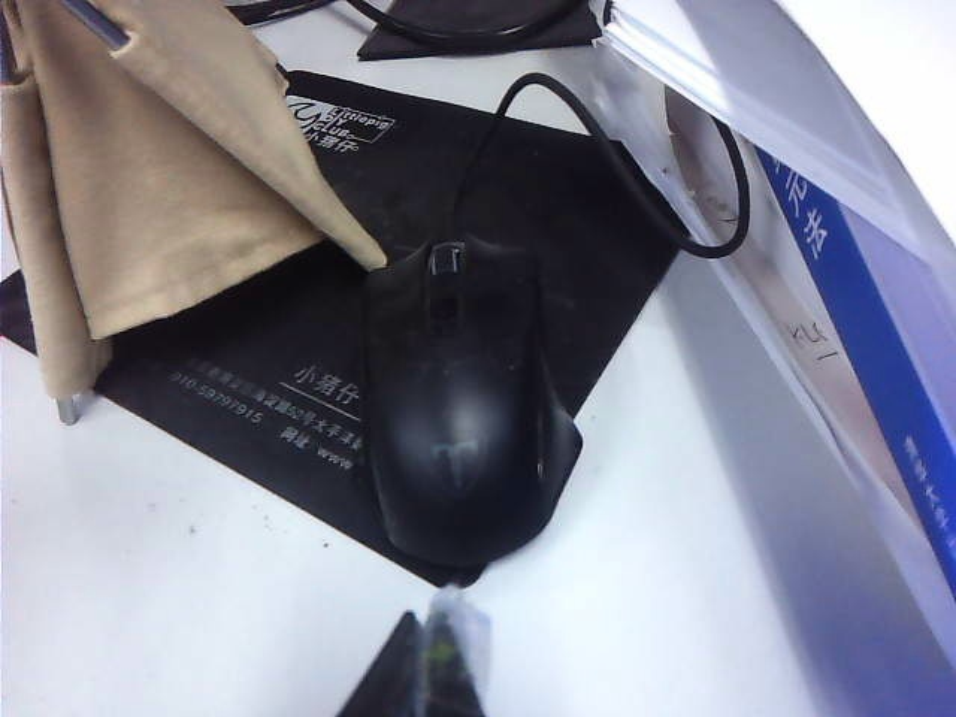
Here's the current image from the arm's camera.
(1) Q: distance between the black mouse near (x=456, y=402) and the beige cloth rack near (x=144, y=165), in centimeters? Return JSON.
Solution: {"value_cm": 11.3}
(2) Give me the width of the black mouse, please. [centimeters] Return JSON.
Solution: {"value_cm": 5.7}
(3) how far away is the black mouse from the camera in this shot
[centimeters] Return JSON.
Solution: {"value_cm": 18.5}
